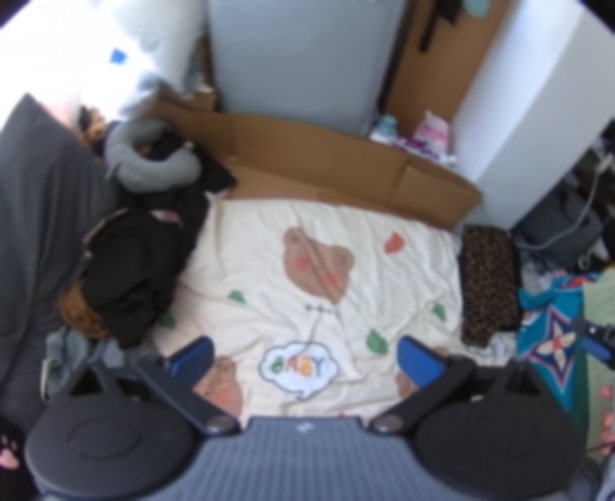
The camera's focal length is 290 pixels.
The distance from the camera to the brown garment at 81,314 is 47.7 cm.
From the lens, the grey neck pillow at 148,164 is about 60.6 cm away.
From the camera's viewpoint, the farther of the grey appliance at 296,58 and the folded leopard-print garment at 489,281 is the folded leopard-print garment.
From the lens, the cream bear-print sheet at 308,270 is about 72.0 cm away.
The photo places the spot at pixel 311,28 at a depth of 47.3 cm.
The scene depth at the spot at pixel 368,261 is 75.4 cm.
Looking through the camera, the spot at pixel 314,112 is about 69.5 cm away.
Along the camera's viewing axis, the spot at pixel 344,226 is 79.6 cm out.
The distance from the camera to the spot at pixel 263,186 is 85.6 cm.
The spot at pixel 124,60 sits 57.0 cm from the camera.
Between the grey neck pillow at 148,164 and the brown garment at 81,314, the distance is 39.7 cm.
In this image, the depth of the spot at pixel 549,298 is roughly 57.7 cm.
